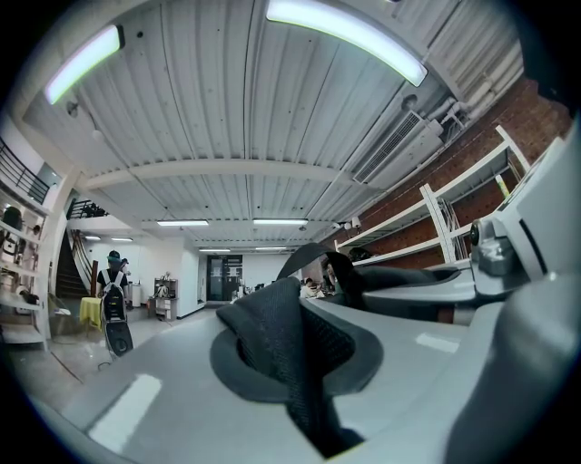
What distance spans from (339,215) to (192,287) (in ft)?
19.77

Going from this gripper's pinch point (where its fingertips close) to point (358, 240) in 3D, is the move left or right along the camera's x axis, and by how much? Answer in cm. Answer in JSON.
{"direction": "right", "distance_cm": 126.3}

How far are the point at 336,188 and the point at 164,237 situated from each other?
5.81m

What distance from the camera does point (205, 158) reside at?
1.69 m

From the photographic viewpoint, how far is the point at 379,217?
2.50m

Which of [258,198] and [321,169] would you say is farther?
[258,198]

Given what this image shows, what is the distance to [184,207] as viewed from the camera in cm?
279.0

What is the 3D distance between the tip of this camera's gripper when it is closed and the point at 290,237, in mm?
5548

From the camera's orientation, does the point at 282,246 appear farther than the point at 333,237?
Yes

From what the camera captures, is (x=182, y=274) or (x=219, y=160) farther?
(x=182, y=274)

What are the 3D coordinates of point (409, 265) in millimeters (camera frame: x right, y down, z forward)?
(1998, 578, 1819)

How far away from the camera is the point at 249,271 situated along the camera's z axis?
201.27 inches

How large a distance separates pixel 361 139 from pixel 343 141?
26.9cm

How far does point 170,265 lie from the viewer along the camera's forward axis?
3806mm

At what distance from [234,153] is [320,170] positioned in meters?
1.31

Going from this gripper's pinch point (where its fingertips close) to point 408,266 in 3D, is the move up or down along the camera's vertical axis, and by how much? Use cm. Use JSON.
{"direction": "down", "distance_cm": 54.7}

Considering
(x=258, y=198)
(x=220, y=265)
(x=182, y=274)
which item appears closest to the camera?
(x=258, y=198)

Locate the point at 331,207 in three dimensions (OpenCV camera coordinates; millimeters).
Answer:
(1108, -624, 3510)

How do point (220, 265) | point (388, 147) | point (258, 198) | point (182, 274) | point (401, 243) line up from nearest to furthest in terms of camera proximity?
point (388, 147), point (401, 243), point (258, 198), point (182, 274), point (220, 265)

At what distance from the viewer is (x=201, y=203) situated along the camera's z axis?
273.1 centimetres

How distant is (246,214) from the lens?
3.47 metres

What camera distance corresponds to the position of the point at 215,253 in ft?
16.96

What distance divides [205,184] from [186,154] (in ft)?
2.32

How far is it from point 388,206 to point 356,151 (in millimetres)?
1364

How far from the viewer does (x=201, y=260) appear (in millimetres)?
5181

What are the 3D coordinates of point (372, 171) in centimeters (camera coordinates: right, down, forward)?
(124.0, -89.9, 177.8)

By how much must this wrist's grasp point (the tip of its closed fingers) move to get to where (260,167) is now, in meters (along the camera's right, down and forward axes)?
(-0.435, -0.979, 1.726)
